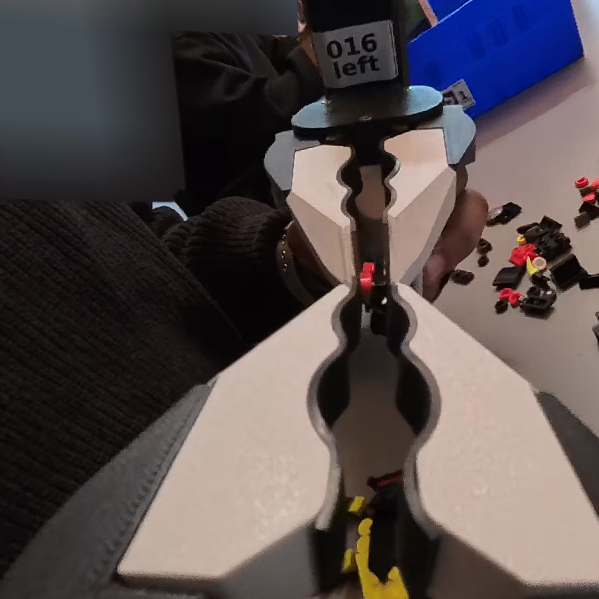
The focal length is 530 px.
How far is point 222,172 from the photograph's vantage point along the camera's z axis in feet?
3.911

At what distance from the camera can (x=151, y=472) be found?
0.080 metres

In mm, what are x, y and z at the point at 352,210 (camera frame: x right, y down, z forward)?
(20, -31, 193)

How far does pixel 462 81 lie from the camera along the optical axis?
536 mm

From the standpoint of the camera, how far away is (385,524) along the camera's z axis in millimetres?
216

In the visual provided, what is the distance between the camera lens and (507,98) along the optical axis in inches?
21.39

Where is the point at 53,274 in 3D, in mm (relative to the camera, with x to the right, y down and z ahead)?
(-111, -10, 267)

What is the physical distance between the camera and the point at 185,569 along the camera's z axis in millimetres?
66

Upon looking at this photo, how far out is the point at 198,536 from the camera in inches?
2.74

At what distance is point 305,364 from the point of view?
10.1 cm

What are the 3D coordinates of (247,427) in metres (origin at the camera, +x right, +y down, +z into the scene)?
(-0.008, 0.021, 0.087)

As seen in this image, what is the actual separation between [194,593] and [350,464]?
0.238 m

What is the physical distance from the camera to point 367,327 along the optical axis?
1.272ft
